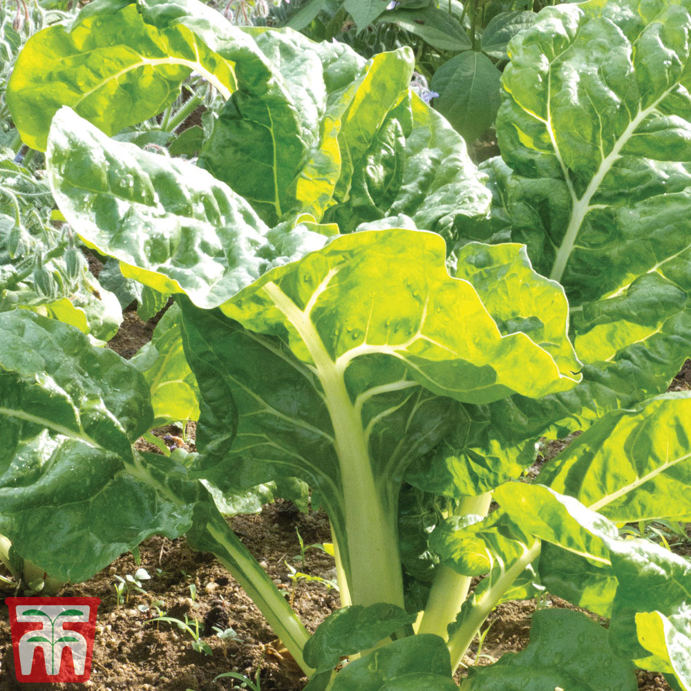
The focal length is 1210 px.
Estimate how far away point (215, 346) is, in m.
0.757
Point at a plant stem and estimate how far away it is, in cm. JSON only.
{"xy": [357, 478], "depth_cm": 78.8}
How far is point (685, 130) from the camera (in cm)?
81.6
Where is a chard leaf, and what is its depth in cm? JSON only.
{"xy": [349, 372], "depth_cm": 74.8}
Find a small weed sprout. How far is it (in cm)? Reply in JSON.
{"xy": [190, 630], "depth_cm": 84.6}
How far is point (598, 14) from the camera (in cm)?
84.1
